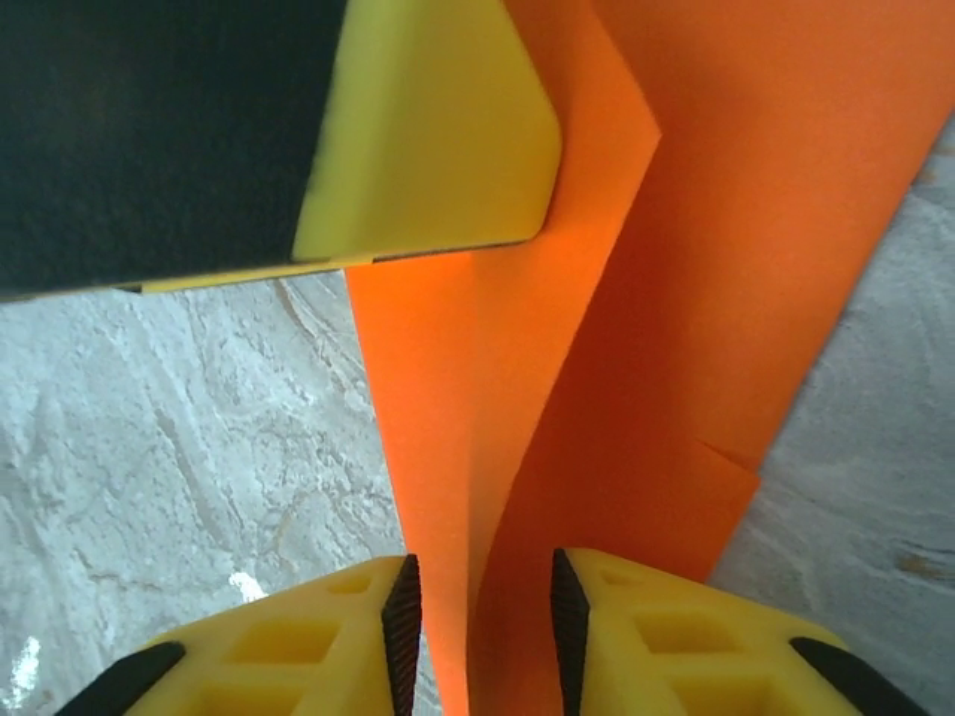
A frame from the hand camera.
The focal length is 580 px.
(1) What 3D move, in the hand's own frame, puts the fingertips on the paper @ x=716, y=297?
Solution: right 3.5 centimetres; up 4.3 centimetres; forward 1.3 centimetres
